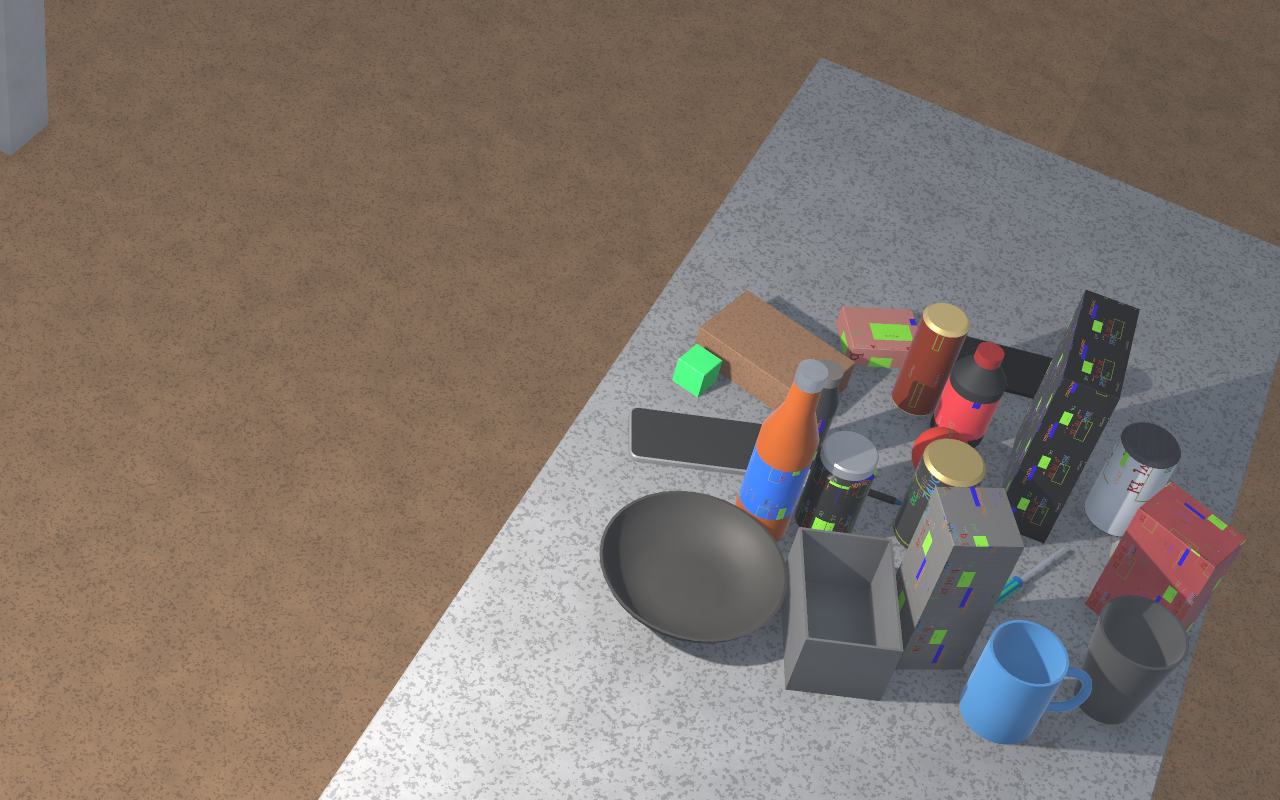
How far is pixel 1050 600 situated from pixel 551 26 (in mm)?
2252

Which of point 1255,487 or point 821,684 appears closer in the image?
point 821,684

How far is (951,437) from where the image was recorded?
2.133 m

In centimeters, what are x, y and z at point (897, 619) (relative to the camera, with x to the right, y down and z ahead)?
(24.9, 21.2, 191.2)

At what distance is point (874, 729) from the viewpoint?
6.293 ft

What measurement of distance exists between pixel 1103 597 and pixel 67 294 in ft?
6.217

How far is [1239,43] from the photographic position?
14.648 feet

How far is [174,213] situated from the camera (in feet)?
11.251

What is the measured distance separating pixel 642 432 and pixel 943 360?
0.342 metres

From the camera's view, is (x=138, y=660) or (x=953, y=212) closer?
(x=953, y=212)

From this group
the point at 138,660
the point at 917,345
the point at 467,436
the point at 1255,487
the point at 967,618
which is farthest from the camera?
the point at 1255,487

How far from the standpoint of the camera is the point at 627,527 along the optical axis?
2.005 metres

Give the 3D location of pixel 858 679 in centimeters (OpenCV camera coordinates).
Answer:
(21.2, 27.1, 191.8)

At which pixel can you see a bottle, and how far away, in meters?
(784, 452), 1.956 meters

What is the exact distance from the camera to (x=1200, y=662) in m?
3.158

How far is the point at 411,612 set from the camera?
9.625ft

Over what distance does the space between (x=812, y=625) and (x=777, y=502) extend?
0.129 metres

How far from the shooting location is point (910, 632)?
6.351 ft
